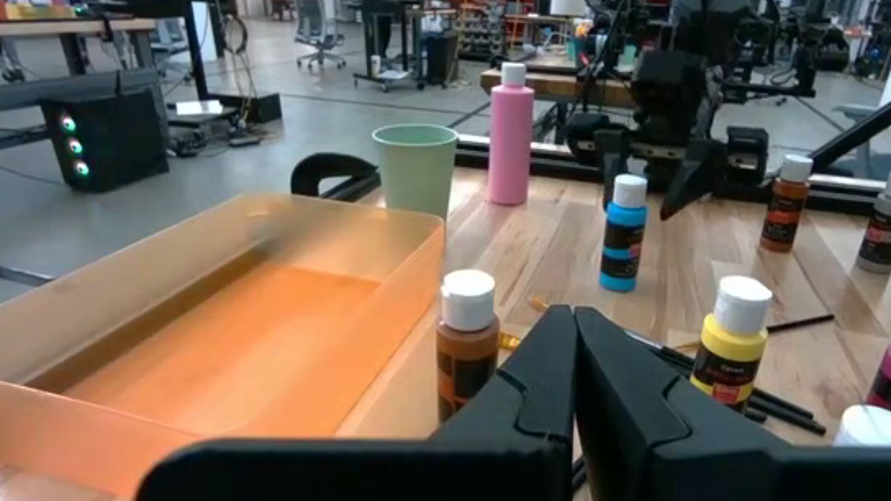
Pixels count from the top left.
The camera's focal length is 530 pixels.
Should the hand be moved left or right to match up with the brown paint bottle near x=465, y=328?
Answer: Left
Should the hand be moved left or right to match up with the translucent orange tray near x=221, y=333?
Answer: Left
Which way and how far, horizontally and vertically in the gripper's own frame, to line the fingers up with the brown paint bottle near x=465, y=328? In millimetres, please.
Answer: 39 mm to the left and 72 mm down
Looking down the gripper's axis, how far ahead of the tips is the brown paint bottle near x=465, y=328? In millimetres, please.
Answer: 139 mm
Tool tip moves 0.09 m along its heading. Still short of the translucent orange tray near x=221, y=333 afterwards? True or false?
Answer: True
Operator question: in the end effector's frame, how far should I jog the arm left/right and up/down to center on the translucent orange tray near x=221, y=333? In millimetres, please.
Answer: 215 mm to the left and 121 mm down
